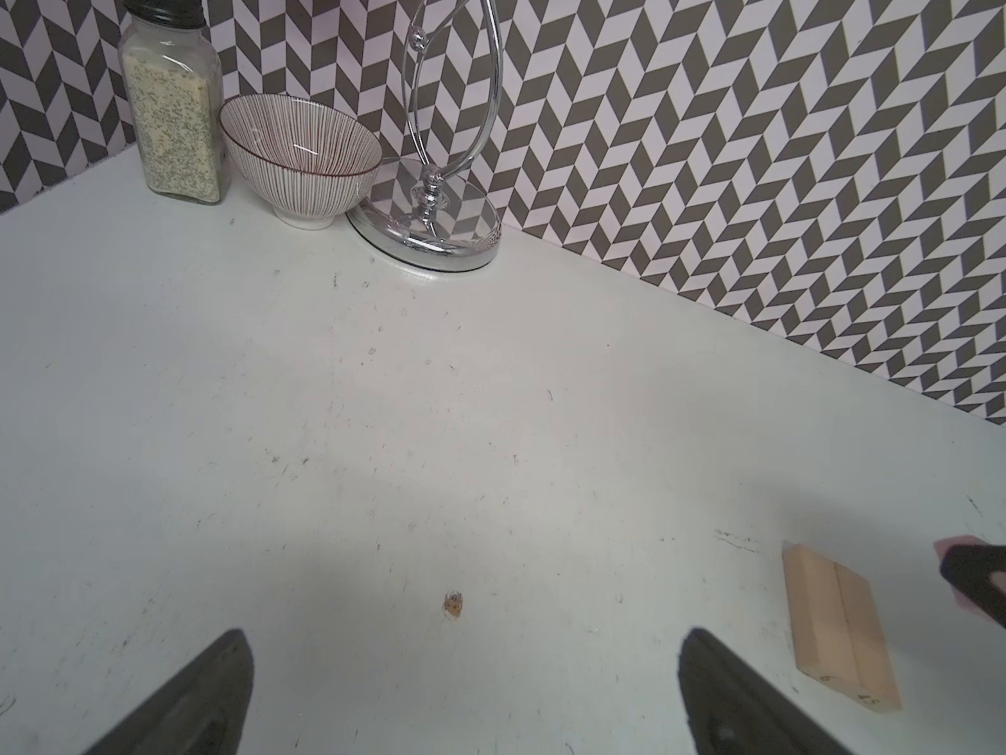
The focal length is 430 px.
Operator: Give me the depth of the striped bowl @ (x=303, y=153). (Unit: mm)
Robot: That's 373 millimeters.
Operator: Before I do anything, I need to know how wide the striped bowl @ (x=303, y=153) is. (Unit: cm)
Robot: It measures about 11.6 centimeters.
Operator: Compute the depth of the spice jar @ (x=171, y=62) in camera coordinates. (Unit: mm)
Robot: 269 millimeters, roughly.
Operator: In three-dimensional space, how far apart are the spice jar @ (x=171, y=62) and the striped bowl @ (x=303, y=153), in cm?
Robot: About 11.4 centimeters, straight-line.
